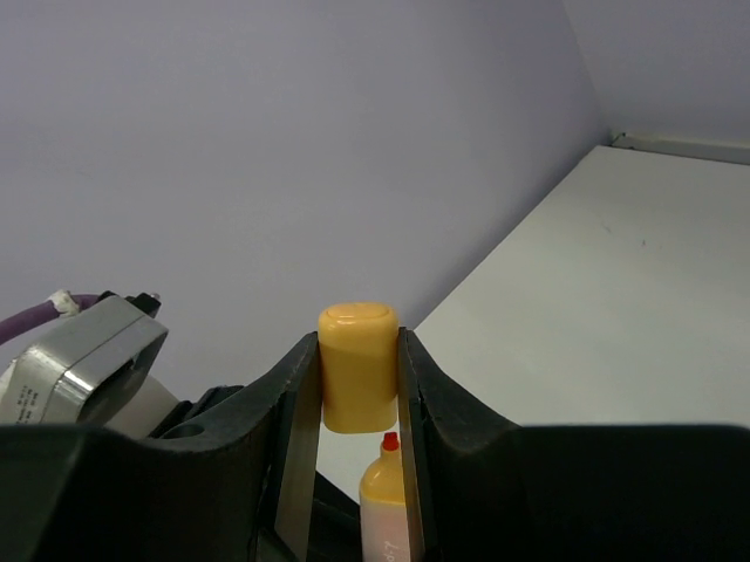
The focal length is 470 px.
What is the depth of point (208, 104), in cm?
46.7
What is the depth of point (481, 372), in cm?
54.0
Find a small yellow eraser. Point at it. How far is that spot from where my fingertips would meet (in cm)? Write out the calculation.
Where the fingertips would meet: pixel (361, 344), depth ≈ 14.9 cm
Small yellow eraser: pixel (358, 333), depth ≈ 12.9 cm
Ahead = object depth − fingertip depth = 12.9 − 14.9 = -2.0 cm
Right of the fingertips ≈ 0.0 cm
Down from the fingertips ≈ -0.6 cm
Distance = √(ahead² + right² + down²) = √((-2.0)² + 0.0² + (-0.6)²) = 2.1 cm
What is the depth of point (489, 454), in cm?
3.9
